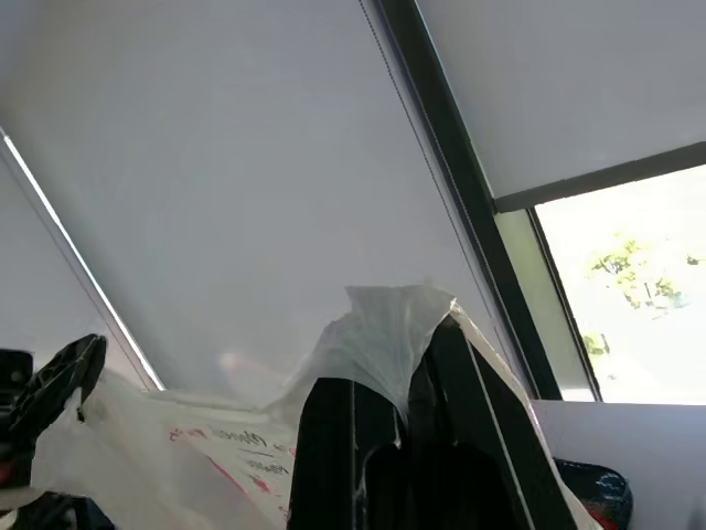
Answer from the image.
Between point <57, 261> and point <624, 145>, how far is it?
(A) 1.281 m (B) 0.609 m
A
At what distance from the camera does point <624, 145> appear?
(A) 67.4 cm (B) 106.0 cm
A
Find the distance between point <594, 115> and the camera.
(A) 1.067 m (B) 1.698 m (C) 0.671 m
C
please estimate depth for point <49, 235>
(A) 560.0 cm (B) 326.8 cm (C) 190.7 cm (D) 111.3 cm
D
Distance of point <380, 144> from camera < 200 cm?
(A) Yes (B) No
A
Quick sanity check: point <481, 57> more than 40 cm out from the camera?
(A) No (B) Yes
B
